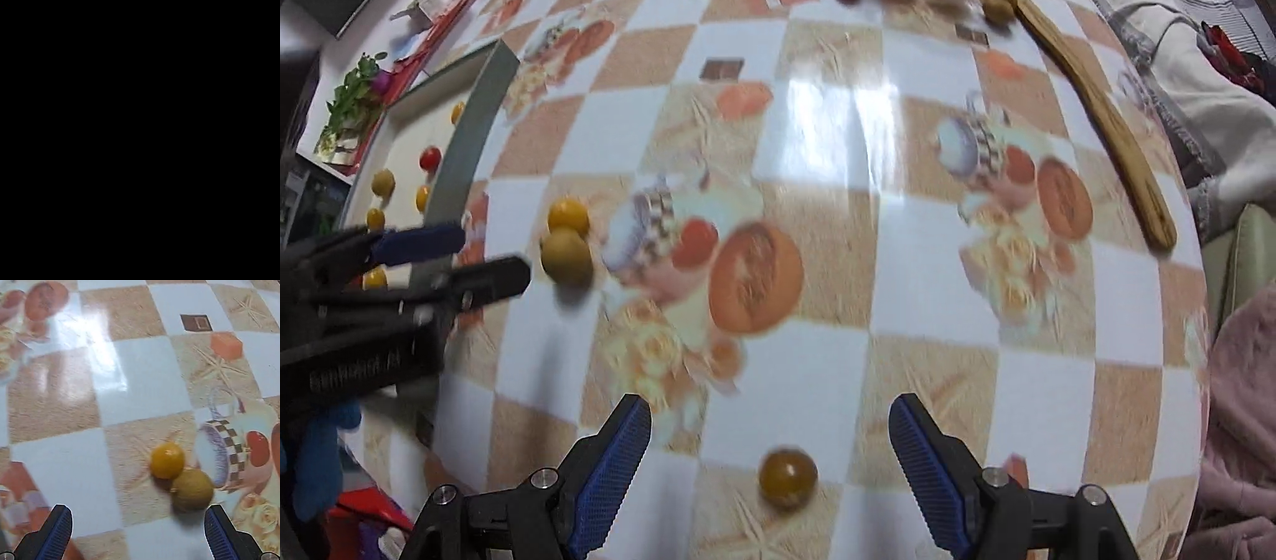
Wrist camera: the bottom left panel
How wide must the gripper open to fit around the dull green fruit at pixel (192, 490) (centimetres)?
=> 2.5
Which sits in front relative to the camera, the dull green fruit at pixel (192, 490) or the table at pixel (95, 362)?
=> dull green fruit
